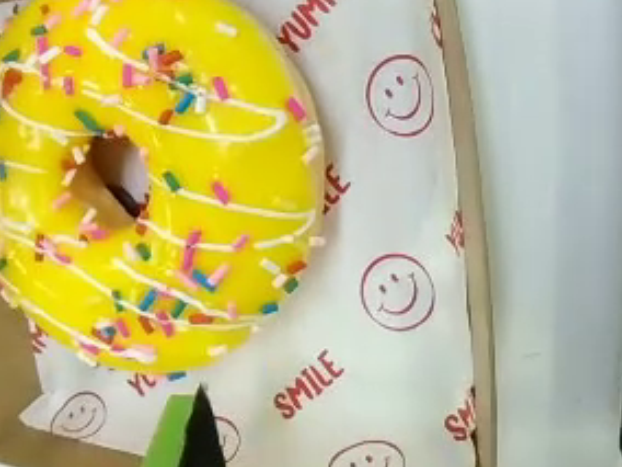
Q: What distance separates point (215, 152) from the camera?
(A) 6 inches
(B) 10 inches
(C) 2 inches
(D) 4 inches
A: A
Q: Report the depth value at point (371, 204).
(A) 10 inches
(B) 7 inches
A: B
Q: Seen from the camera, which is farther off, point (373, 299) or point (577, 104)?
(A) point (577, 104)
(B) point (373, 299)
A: B
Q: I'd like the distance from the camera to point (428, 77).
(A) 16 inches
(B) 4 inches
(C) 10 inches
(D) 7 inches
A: D
